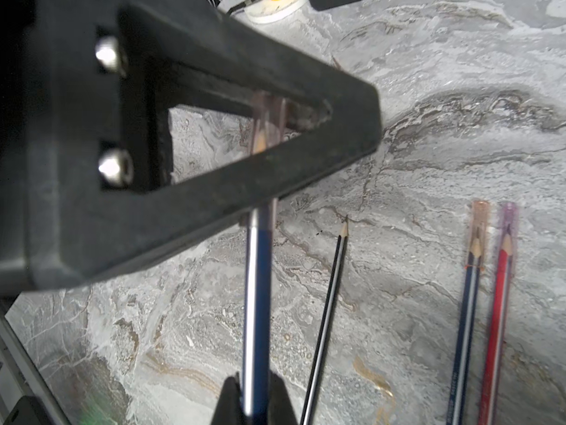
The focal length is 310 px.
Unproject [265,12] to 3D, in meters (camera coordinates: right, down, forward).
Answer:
(-0.026, -0.262, 0.444)

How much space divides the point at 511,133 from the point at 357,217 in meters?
0.122

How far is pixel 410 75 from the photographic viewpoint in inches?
11.94

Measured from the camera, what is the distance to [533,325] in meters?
0.186

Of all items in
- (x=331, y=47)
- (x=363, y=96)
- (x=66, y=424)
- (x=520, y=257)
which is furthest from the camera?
(x=331, y=47)

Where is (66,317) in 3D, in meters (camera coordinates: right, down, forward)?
(-0.243, 0.109, 0.329)

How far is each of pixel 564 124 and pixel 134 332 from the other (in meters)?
0.378

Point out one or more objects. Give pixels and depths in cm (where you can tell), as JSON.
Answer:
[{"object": "bare black pencil", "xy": [330, 313], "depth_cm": 22.3}, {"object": "dark blue pencil", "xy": [257, 294]}, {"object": "clear pinkish protective cover", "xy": [269, 114]}]

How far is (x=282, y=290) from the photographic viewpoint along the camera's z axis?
25.1 cm

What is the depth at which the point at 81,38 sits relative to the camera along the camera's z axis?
55mm

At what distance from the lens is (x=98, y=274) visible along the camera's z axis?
52mm

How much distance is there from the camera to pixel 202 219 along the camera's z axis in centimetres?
6.2

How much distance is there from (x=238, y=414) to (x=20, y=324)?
16.90 inches

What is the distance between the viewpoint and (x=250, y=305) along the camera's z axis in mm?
79

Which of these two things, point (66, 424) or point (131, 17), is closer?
point (131, 17)

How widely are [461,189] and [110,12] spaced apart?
241 mm

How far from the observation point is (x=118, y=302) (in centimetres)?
31.0

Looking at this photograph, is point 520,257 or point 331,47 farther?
point 331,47
